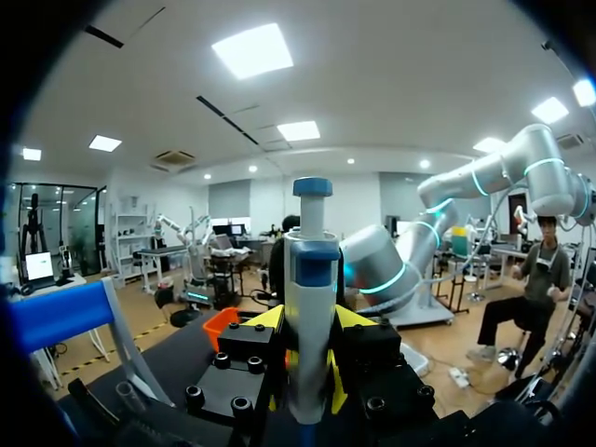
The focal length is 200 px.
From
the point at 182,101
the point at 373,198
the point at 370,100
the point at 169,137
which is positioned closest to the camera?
the point at 182,101

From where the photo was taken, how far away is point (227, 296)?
8.310 feet

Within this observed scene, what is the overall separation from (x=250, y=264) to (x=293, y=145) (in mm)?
3371

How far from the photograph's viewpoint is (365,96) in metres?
1.908

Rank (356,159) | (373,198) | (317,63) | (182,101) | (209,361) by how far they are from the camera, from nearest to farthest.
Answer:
(209,361) < (317,63) < (182,101) < (356,159) < (373,198)

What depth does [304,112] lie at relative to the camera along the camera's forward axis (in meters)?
2.353

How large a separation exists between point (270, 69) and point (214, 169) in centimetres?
350.0

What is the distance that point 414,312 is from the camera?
6.226ft

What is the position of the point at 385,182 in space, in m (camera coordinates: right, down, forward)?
(2.138, -1.414, 5.053)

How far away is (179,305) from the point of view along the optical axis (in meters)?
2.263

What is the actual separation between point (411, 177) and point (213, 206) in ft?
19.993

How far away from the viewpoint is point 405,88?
5.221 ft

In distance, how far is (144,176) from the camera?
346.0 centimetres

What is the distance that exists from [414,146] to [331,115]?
1.990 m

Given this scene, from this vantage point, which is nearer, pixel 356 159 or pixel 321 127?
pixel 321 127

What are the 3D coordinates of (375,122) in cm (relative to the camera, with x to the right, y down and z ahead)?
(104.1, -169.6, 256.0)

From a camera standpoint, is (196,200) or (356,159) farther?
(196,200)

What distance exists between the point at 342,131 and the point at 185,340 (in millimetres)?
3361

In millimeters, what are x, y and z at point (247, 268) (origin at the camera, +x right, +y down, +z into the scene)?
(-1529, 900, 4804)

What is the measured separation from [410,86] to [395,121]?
0.918 metres

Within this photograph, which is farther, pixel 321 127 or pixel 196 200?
pixel 196 200

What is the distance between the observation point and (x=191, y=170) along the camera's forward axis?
394.5 cm

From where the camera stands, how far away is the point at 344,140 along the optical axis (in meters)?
3.305
